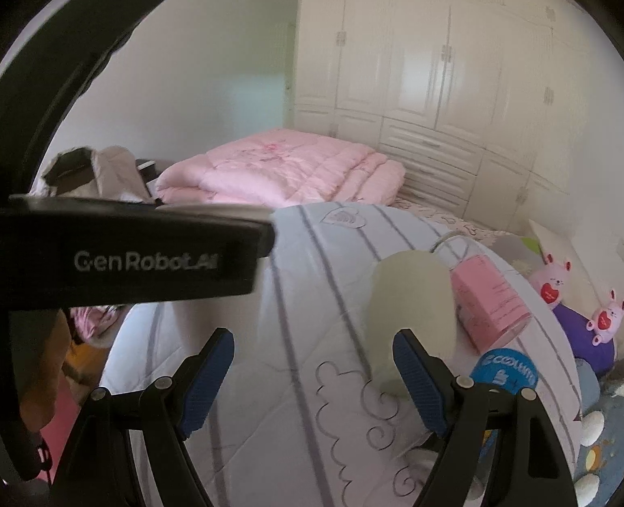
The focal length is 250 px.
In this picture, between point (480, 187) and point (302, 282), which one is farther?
point (480, 187)

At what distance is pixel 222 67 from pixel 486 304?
9.641ft

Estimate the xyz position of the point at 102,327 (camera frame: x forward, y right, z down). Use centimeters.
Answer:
(45.7, -54.4, 18.1)

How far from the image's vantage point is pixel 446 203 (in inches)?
66.03

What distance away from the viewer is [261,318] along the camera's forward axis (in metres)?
0.221

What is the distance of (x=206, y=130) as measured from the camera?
7.374 ft

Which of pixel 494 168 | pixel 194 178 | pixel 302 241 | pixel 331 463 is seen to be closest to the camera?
pixel 331 463

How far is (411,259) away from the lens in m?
0.191

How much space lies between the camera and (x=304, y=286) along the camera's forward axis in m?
0.257

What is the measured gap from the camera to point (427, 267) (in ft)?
0.604

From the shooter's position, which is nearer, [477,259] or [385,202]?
[477,259]

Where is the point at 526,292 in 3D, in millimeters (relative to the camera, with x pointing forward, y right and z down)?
(265, 316, 51)

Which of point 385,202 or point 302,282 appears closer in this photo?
point 302,282

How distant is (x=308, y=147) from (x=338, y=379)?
48.26 inches

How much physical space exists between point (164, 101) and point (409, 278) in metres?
2.532

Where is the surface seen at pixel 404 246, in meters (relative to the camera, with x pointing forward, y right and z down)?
(0.322, 0.124, -0.010)

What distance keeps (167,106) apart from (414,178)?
7.409 feet

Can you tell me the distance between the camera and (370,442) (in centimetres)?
13.6

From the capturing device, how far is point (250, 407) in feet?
0.504

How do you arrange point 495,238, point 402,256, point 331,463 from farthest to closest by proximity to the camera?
point 495,238 → point 402,256 → point 331,463

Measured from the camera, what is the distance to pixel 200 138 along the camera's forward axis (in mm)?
2234

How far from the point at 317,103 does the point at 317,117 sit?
0.398 ft

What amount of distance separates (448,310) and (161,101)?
8.398ft
